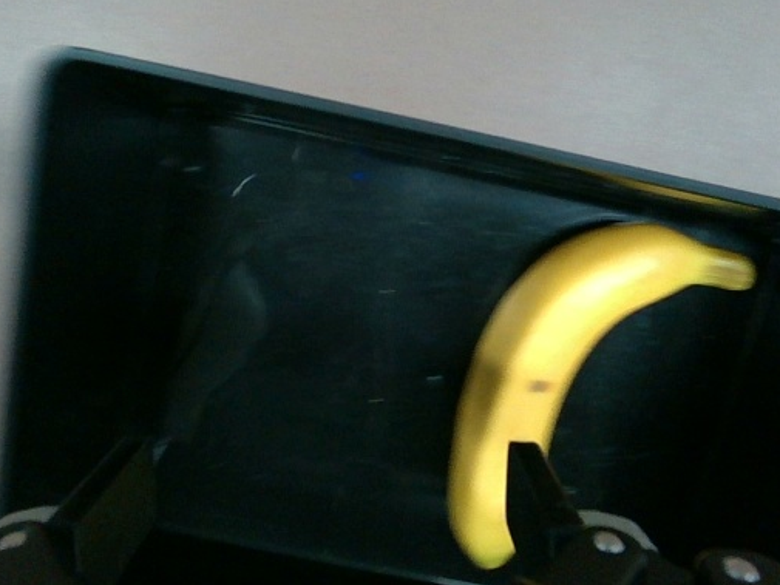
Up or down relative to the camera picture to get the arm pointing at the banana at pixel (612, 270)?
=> up
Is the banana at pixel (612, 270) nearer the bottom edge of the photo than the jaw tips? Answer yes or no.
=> No.
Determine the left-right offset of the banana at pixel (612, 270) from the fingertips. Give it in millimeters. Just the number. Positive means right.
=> 116
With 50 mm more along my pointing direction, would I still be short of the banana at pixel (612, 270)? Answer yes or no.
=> Yes.
